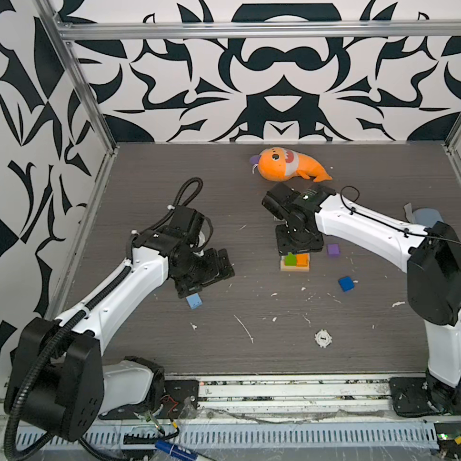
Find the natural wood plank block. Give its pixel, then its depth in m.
(284, 267), 0.935 m
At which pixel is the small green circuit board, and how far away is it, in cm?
(453, 442), 71.1 cm
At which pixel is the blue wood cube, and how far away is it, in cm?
(346, 284), 92.0 cm
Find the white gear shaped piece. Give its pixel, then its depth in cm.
(323, 338), 83.1 cm
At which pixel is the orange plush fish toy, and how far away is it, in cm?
(278, 168), 106.5 cm
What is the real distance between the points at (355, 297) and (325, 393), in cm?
23.4
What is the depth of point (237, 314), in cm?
87.0
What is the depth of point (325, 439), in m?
0.711
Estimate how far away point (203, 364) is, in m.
0.806
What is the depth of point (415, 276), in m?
0.502
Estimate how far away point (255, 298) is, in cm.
90.2
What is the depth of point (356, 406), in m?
0.747
